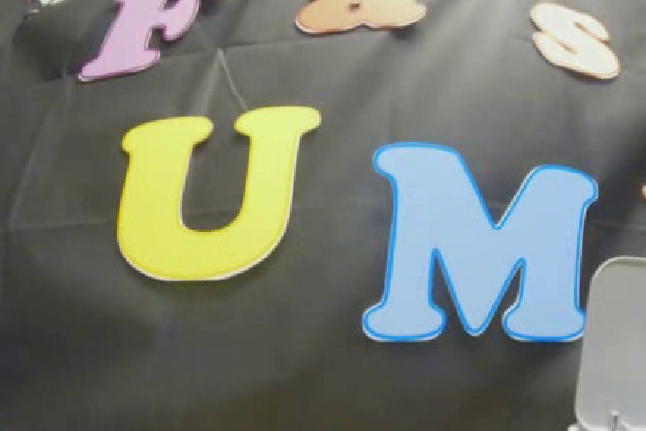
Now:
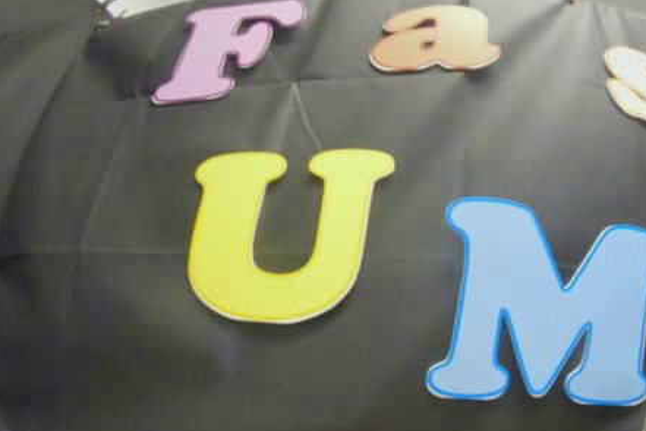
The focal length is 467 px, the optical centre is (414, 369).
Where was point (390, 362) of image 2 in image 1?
[325, 310]
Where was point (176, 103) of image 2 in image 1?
[102, 78]
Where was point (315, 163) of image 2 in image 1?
[241, 122]
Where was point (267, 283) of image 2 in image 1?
[196, 241]
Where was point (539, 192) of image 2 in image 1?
[466, 137]
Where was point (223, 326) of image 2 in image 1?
[155, 289]
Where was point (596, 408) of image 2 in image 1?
[536, 344]
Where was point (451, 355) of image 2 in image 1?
[386, 298]
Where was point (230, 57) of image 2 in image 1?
[157, 31]
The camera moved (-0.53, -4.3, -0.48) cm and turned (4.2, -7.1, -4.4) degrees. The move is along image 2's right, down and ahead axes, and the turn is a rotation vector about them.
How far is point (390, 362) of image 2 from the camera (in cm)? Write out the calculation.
In image 1: (325, 310)
Lens distortion: too large to triangulate
Depth ≈ 71.9 cm
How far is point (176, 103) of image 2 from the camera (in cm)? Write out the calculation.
In image 1: (102, 78)
Lens distortion: too large to triangulate
Depth ≈ 68.3 cm
